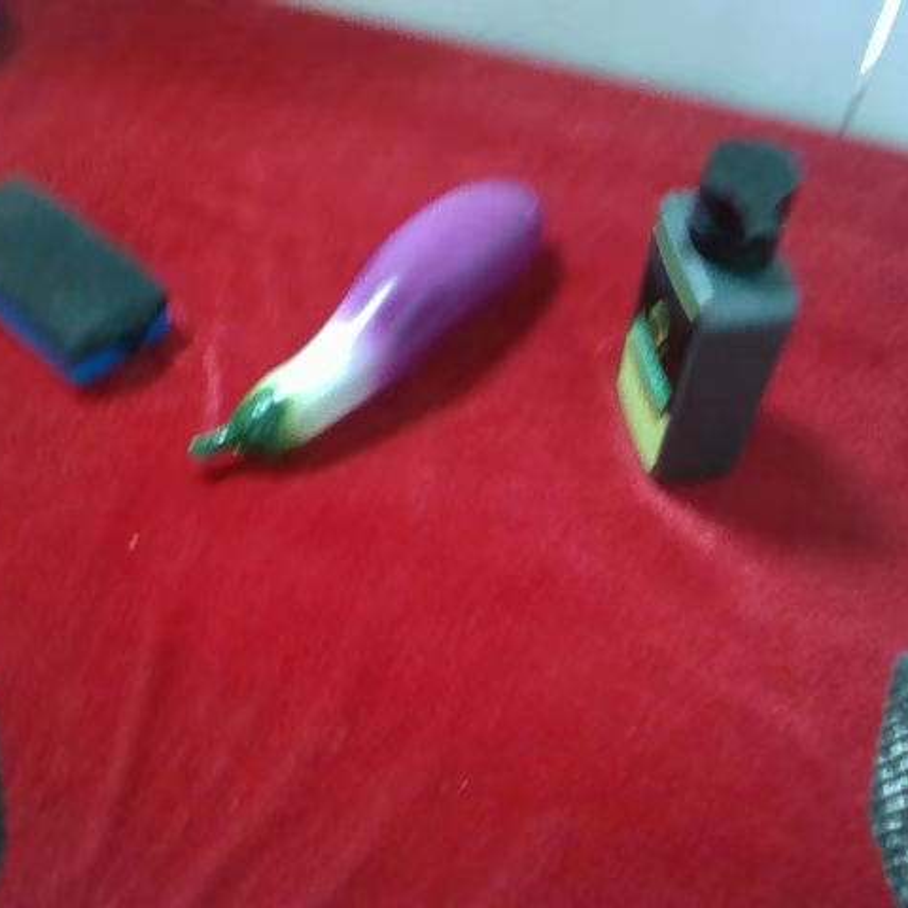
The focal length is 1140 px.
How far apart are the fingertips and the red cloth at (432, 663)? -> Distance is 29.1 centimeters.
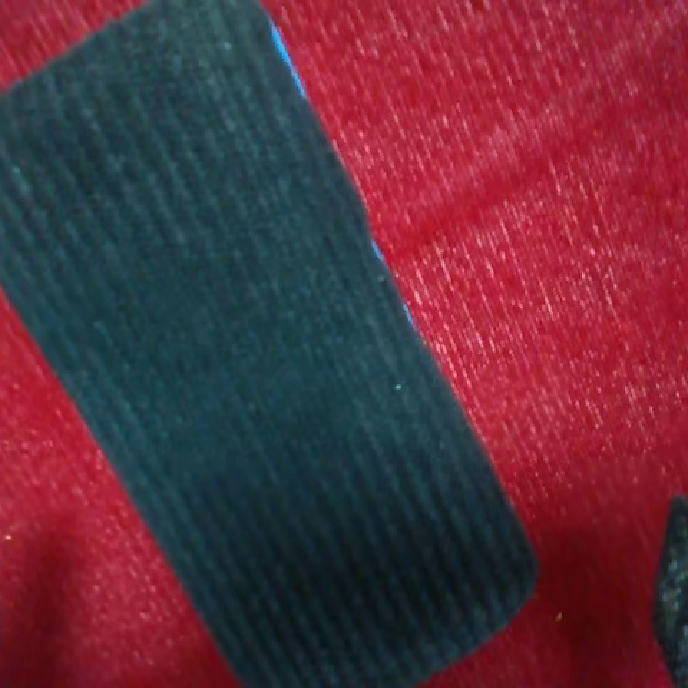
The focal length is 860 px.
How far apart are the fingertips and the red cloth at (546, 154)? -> Distance is 7.9 centimeters.
